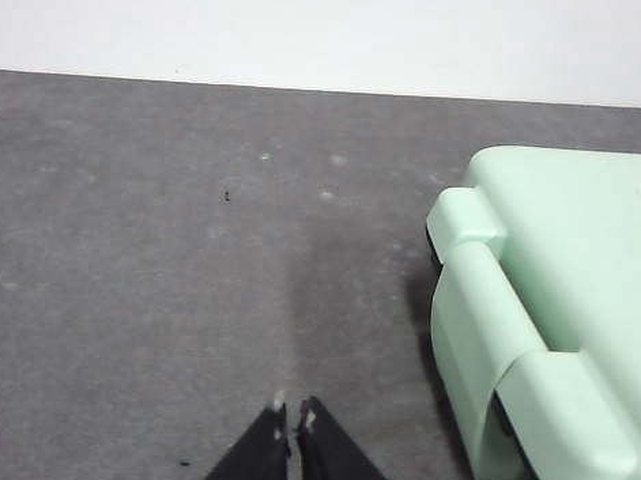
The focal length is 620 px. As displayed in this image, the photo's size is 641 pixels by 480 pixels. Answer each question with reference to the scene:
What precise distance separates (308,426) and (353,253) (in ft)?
0.99

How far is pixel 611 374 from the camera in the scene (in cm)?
19.6

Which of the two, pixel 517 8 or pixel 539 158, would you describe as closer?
pixel 539 158

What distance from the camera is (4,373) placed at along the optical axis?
27.9cm

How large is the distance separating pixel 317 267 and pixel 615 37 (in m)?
0.52

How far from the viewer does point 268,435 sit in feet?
0.33

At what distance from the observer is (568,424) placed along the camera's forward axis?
18.4 centimetres

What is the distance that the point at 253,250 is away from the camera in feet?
1.29

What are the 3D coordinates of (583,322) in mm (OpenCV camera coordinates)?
(91, 29, 218)

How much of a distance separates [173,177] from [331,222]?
0.432 ft

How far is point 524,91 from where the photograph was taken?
0.73 m

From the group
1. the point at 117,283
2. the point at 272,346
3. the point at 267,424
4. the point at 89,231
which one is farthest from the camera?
the point at 89,231

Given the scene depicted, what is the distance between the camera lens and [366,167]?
529 millimetres

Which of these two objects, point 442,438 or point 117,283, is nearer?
point 442,438

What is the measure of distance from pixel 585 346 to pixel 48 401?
0.22 m

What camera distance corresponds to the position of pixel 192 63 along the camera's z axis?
674 millimetres

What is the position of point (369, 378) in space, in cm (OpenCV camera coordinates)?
(2.4, 6.8, 30.2)

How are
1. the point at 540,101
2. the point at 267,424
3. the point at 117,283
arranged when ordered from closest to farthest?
the point at 267,424, the point at 117,283, the point at 540,101

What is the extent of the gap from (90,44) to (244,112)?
185 millimetres

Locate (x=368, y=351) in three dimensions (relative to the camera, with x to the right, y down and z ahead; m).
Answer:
(0.025, 0.058, 0.321)

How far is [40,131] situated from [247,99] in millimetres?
214

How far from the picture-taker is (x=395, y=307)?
0.36 meters
